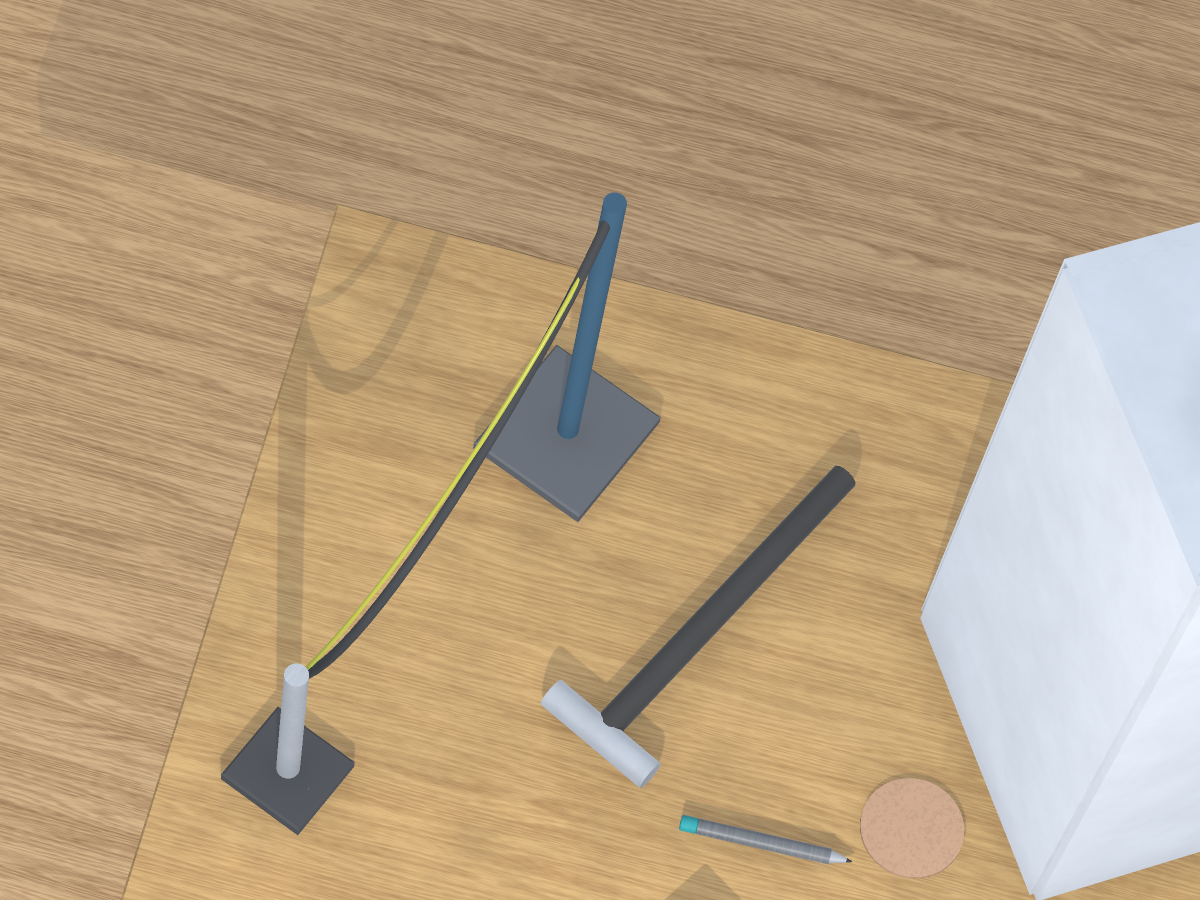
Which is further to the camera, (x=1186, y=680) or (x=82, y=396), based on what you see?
(x=82, y=396)

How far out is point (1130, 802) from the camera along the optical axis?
143.96 inches

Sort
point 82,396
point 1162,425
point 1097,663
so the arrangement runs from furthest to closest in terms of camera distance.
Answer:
point 82,396, point 1097,663, point 1162,425

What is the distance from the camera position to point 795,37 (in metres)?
5.151

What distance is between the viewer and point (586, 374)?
3.840 metres

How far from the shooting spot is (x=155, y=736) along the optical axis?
473.4 centimetres

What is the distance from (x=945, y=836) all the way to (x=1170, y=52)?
1.589 metres

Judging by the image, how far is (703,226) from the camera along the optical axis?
5.041m

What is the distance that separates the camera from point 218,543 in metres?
4.830

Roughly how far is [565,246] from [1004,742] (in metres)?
1.361

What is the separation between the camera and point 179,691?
187.29 inches

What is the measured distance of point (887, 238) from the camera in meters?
5.056

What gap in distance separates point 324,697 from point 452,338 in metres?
0.354

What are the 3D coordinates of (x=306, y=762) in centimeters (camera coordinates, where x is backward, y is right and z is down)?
(-380.8, -24.3, 25.8)

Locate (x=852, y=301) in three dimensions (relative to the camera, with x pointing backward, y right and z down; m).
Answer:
(-5.020, 0.275, -0.162)

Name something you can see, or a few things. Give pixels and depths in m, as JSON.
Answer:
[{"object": "marker", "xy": [760, 840], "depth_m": 3.819}]

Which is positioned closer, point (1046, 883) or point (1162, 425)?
point (1162, 425)

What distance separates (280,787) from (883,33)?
5.453ft
